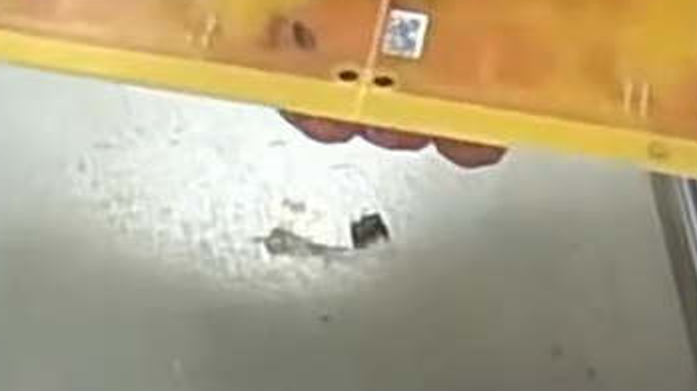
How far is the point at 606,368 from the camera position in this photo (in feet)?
1.28

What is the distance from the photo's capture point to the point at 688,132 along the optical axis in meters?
0.23

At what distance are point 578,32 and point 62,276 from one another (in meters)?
0.20

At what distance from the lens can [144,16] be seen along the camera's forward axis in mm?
243

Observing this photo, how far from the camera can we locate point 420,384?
0.40 metres

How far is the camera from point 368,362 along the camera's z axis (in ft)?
1.31

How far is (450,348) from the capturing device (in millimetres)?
398

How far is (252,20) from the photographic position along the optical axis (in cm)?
24.3

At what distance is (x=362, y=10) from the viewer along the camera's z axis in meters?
0.25

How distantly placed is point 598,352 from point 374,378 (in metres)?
0.06

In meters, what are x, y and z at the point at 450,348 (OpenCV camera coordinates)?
(0.027, 0.041, 0.398)

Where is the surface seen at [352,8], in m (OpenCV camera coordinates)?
(0.001, -0.032, 0.247)

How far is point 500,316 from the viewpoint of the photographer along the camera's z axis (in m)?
0.40

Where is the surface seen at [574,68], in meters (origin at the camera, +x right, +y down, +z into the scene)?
(0.037, -0.021, 0.240)
